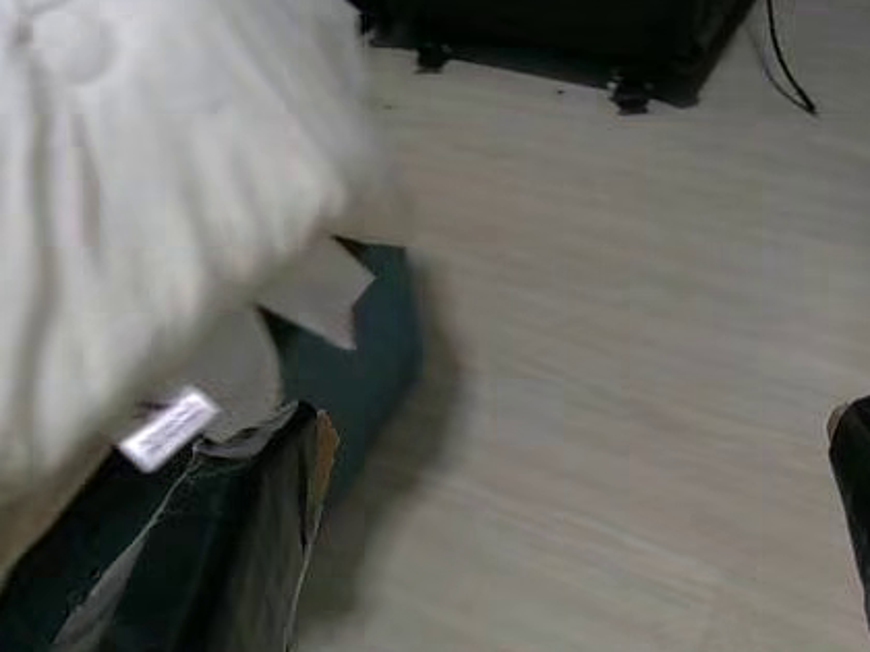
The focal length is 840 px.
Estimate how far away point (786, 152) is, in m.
0.960
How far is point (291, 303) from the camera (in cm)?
42.0
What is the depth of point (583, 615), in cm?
63.6
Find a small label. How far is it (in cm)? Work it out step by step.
Location: (172, 419)
Opposite edges: (131, 459), (198, 392)
Apparent size = √((198 − 131)² + (459 − 392)²) = 95 px
True size ≈ 3.9 cm
Distance = focal length × true size ÷ apparent size = 840 × 3.9 ÷ 95 = 34.5 cm
